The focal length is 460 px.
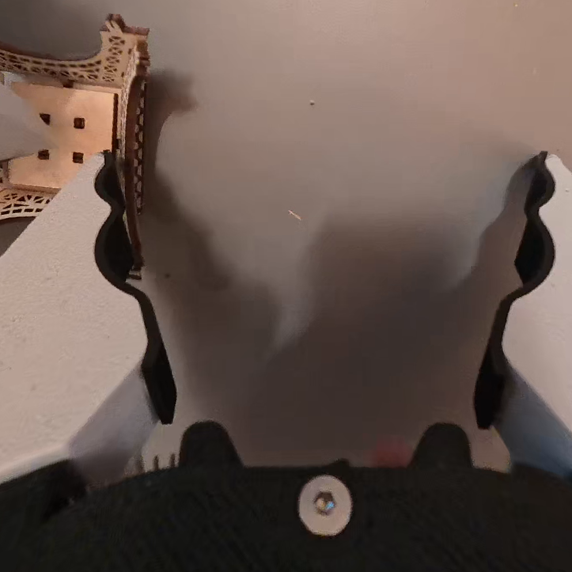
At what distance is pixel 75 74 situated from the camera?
133mm

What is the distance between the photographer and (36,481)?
0.212 ft

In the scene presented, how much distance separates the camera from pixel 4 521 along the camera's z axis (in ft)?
0.202

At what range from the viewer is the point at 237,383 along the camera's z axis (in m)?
0.183

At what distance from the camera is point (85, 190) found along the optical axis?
0.350ft

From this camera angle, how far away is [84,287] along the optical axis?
3.39 inches

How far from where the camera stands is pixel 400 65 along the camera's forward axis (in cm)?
13.0
